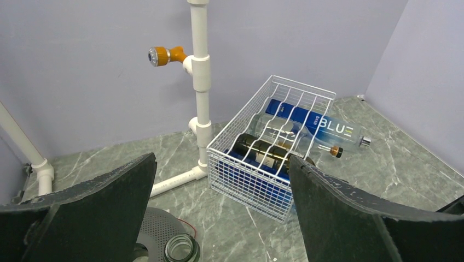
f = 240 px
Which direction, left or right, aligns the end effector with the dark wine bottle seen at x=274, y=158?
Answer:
From what I can see, right.
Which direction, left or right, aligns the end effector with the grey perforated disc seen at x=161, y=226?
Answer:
From what I can see, left.
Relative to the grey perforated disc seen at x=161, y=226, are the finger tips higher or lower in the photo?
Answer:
In the photo, the finger tips appear higher than the grey perforated disc seen at x=161, y=226.
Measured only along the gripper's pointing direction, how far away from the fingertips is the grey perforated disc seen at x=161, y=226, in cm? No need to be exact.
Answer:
6 cm in the pointing direction.
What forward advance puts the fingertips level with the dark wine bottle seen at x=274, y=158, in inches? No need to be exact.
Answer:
9 in.
